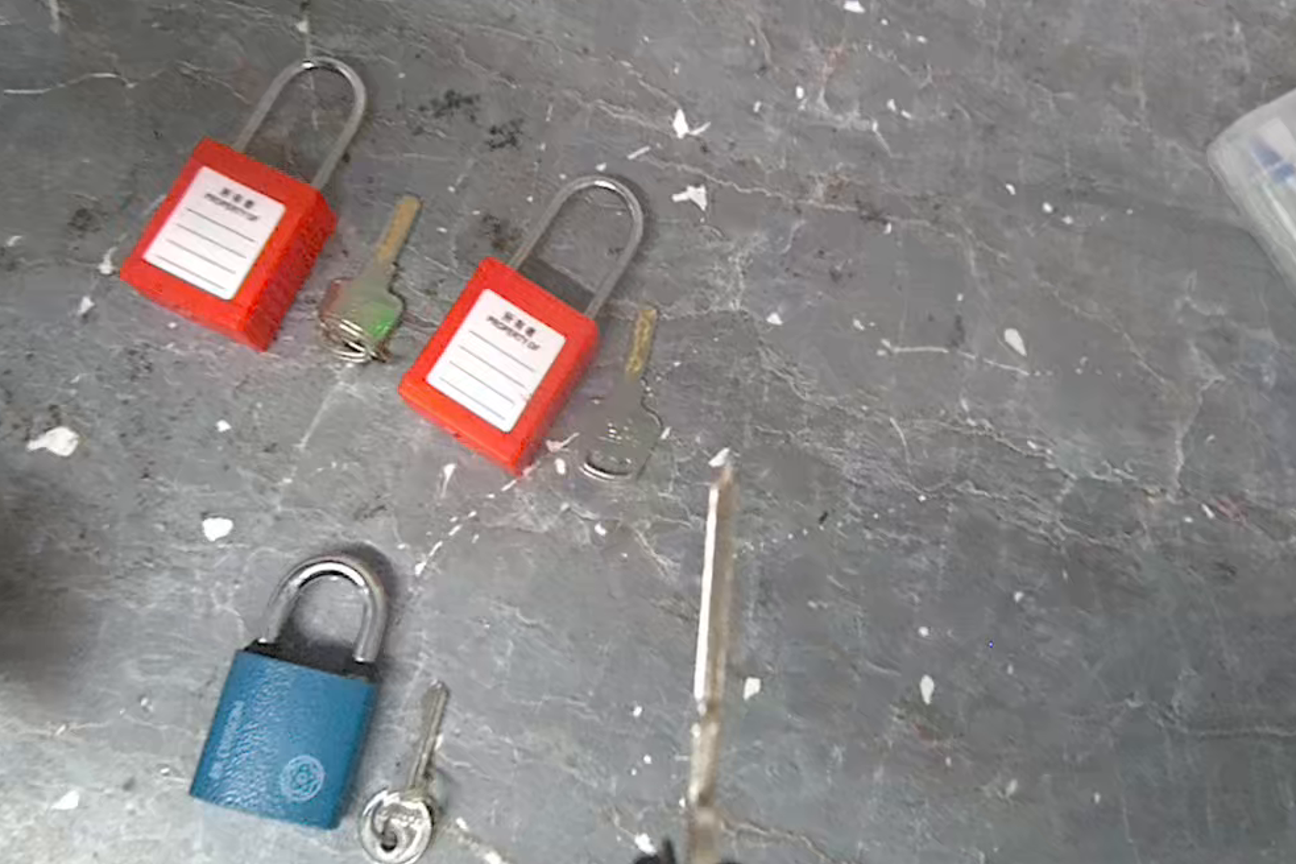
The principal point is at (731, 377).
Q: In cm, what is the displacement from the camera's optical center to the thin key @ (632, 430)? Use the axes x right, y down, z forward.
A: -1.7, 1.1, 26.6
